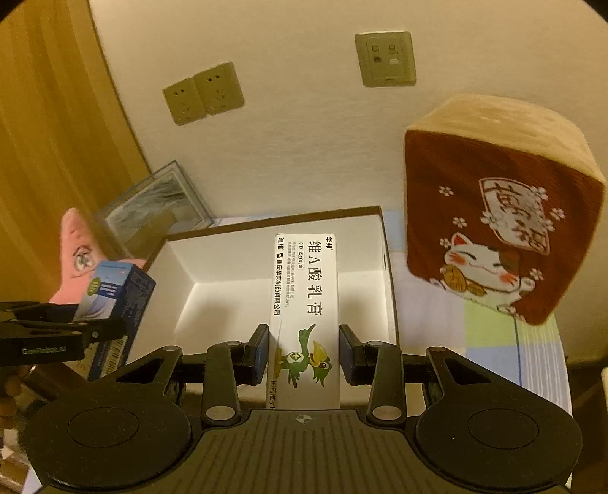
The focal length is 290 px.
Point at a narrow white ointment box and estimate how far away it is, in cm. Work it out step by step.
Location: (306, 288)
Edge pixels: (271, 321), (339, 321)
Size in pixels = 339 - 271 = 68 px
Real size ~ 3.4 cm
Distance from the camera = focal length * real size / size in pixels = 290 * 3.4 / 68 = 14.5 cm
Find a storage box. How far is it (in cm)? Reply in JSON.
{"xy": [227, 258], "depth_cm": 44.4}
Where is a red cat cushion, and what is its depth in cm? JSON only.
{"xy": [494, 227], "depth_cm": 26.1}
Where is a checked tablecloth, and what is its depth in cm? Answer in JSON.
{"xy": [494, 342], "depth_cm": 29.2}
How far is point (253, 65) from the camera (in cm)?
39.2
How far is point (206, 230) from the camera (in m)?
0.41
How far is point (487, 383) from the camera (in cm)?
6.0
